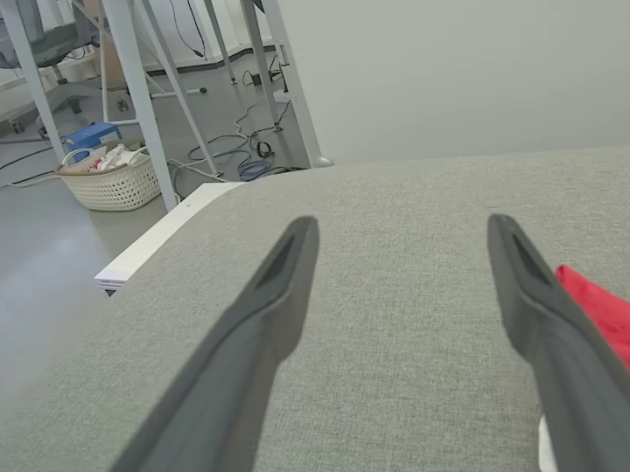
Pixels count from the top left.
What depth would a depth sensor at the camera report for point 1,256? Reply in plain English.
The camera's distance to point 1,256 comes out to 1.62 meters.
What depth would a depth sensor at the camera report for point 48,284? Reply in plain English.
The camera's distance to point 48,284 comes out to 1.37 meters.
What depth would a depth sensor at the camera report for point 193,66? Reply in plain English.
The camera's distance to point 193,66 comes out to 2.86 meters.
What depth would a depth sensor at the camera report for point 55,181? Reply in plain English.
The camera's distance to point 55,181 comes out to 2.08 meters.
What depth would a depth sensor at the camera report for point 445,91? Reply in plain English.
The camera's distance to point 445,91 comes out to 0.64 meters.
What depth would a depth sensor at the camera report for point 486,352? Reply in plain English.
The camera's distance to point 486,352 comes out to 0.24 meters.
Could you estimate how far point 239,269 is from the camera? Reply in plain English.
The camera is separated from point 239,269 by 0.38 meters.
